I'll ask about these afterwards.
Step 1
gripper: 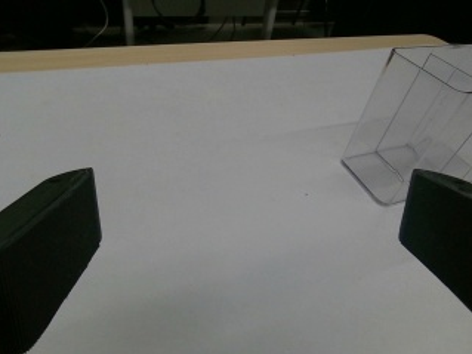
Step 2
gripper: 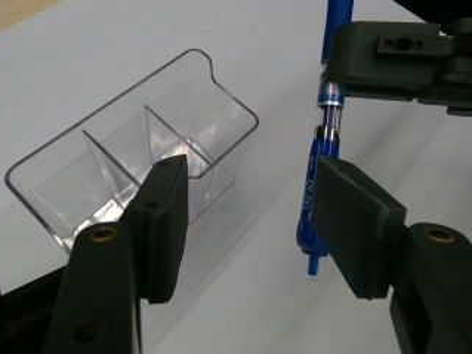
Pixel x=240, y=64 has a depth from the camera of 12.9 inches.
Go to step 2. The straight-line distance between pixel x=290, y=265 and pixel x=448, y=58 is 6.9 inches.
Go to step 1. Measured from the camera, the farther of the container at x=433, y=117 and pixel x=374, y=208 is pixel x=374, y=208.
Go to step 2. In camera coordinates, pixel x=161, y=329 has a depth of 8.6 inches.
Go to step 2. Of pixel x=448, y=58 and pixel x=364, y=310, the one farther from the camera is pixel x=364, y=310.
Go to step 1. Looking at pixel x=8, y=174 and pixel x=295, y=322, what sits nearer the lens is pixel x=295, y=322.
